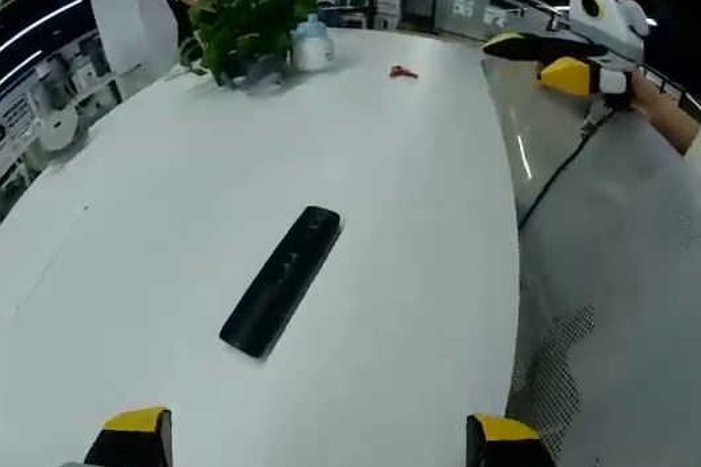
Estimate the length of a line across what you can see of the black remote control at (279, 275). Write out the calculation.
Physical span ~ 4.2 cm
Opposite edges: (264, 266), (305, 293)
Apparent span = sqrt((305 - 264)**2 + (293 - 266)**2) = 49 px
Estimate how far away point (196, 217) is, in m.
0.294
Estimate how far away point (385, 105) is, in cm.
42.4
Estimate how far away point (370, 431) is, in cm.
17.2
